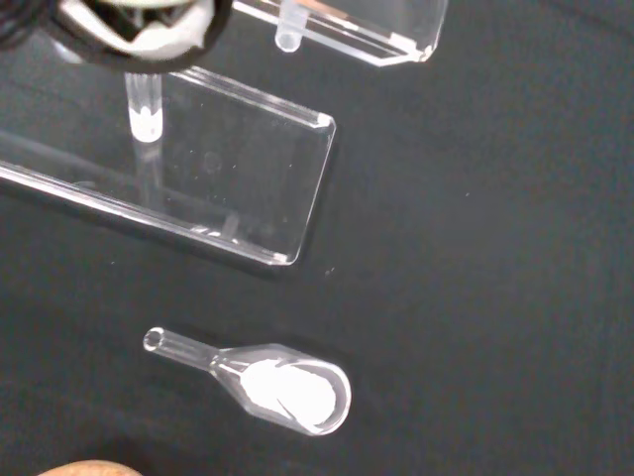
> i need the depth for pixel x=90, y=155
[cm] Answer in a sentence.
The estimated depth of pixel x=90, y=155 from the camera is 33 centimeters.
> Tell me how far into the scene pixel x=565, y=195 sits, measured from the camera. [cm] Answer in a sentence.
From the lens, pixel x=565, y=195 is about 39 centimeters away.
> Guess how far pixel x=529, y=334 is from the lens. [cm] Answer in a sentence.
The distance from the camera to pixel x=529, y=334 is 36 centimeters.
